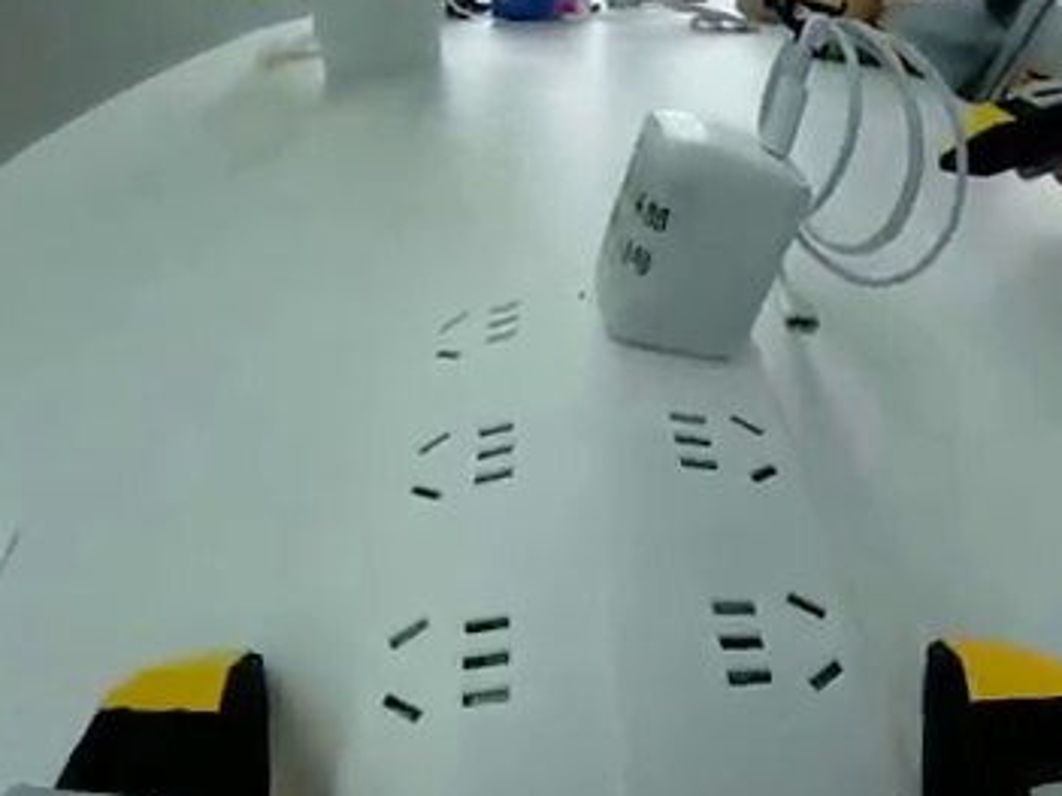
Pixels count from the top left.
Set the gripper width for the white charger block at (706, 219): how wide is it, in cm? The white charger block at (706, 219) has a width of 3.9 cm.
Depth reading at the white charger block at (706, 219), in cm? Looking through the camera, the white charger block at (706, 219) is about 13.2 cm away.
